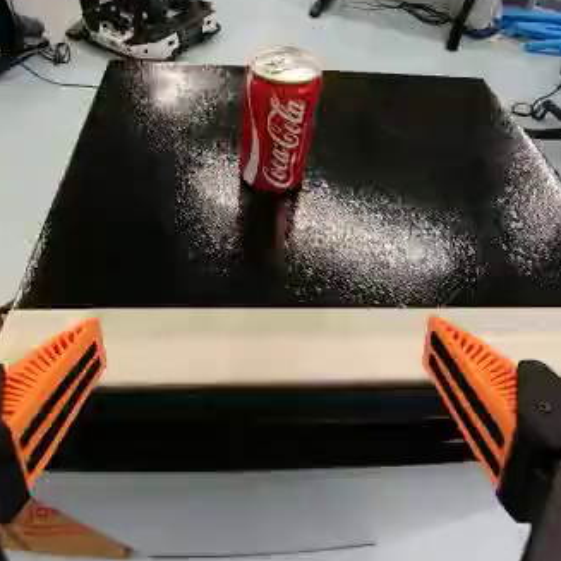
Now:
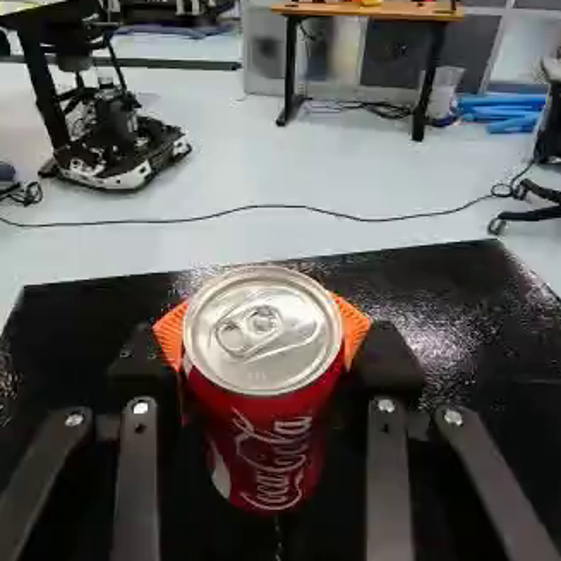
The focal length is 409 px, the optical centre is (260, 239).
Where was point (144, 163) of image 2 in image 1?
[173, 36]
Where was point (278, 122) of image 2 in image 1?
[312, 13]
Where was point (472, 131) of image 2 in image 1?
[509, 47]
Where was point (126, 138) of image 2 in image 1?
[156, 5]
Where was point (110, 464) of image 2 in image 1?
on the gripper
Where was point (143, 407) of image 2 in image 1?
moved
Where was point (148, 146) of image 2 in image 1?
[178, 18]
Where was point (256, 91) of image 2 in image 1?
out of view
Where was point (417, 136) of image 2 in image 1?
[452, 45]
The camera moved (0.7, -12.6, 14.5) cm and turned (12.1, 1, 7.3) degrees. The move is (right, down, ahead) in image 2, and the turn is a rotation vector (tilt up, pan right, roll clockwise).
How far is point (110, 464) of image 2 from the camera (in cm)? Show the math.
Match in image 1: it moves with the camera, so can't triangulate
Depth ≈ 11.5 cm
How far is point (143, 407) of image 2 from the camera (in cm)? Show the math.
Match in image 1: it moved, so can't triangulate
Depth ≈ 12.3 cm
